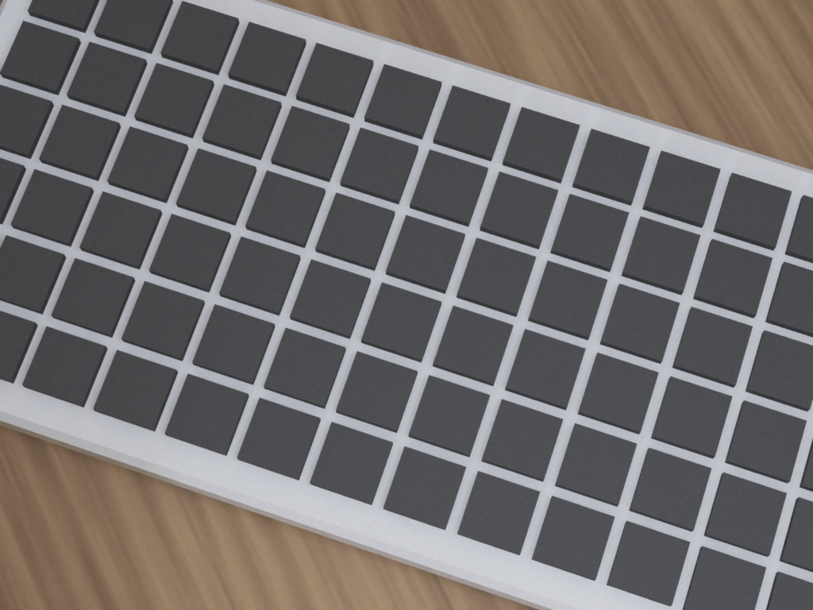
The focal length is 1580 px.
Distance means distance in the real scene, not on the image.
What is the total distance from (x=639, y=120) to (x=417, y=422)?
0.329ft

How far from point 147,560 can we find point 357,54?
14.3 cm

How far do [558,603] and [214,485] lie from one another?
8.9 cm

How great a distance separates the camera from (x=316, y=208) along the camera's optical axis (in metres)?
0.406

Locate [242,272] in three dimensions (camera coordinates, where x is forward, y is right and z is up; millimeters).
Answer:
(401, -42, 8)

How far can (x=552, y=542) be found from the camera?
0.382m

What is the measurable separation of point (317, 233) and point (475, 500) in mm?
80

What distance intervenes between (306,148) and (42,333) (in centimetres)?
8.2

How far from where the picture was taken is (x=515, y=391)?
1.288ft

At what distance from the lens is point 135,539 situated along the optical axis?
39.9 centimetres

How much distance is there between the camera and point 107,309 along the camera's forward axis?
39.8 centimetres

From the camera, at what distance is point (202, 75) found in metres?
0.419

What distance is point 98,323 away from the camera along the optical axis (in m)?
0.397

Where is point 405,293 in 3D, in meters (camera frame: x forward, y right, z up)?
(0.399, 0.000, 0.003)

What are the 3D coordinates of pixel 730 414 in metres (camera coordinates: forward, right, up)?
(0.394, 0.081, -0.027)

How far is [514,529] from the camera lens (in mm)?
383

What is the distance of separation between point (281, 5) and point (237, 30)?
1.4cm

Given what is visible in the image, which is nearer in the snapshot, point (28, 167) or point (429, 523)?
point (429, 523)

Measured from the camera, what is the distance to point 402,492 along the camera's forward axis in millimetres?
385

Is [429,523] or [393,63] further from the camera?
[393,63]
